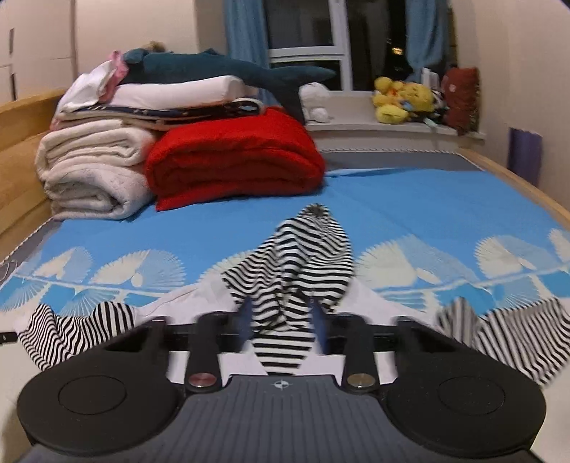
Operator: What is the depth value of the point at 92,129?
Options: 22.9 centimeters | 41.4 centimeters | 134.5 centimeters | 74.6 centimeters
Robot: 74.6 centimeters
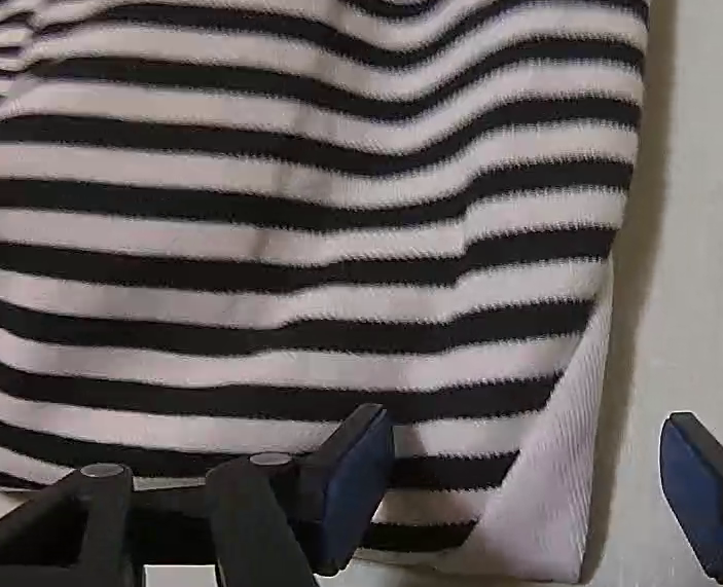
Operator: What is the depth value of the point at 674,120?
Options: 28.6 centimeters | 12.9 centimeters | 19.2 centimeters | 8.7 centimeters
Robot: 19.2 centimeters
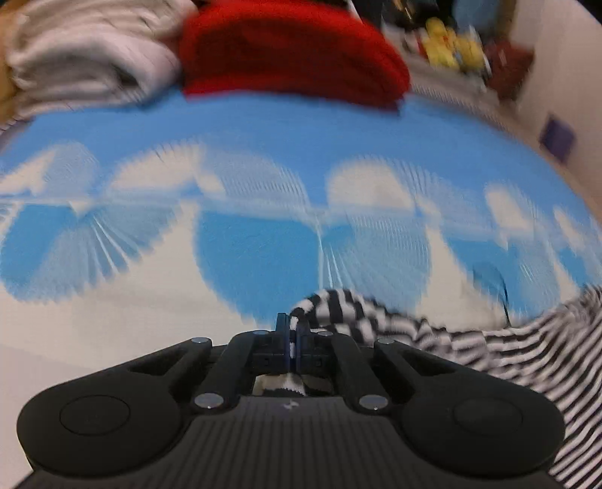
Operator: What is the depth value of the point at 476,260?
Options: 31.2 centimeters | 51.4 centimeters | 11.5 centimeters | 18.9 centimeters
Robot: 31.2 centimeters
